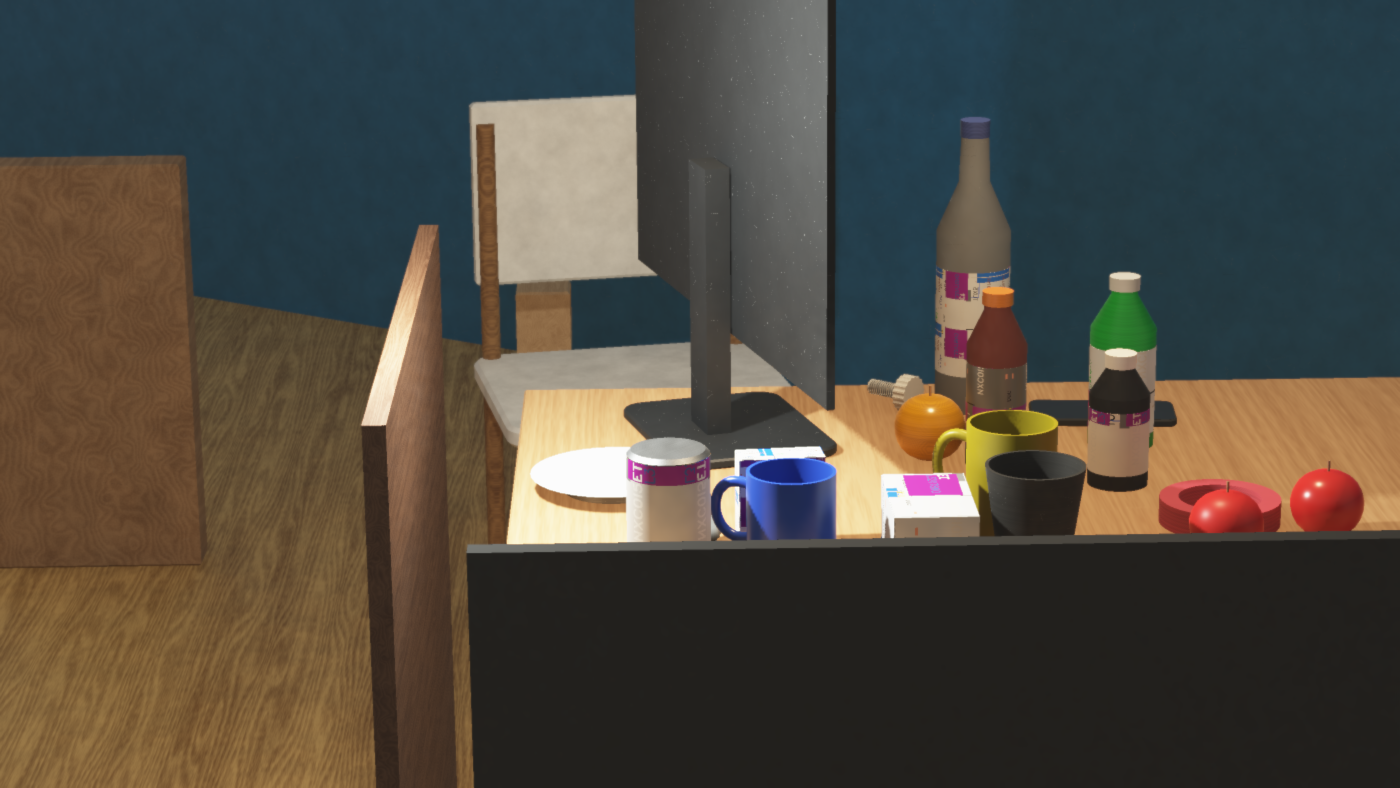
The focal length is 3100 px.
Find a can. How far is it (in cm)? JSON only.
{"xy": [668, 491], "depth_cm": 268.2}
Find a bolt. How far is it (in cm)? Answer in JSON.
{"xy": [898, 389], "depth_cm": 318.4}
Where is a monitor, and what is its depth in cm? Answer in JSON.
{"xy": [740, 208], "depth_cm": 300.8}
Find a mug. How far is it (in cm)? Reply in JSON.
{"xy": [783, 500], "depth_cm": 268.6}
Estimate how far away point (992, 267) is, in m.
3.148
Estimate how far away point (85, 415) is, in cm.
511.4
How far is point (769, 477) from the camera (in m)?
2.754
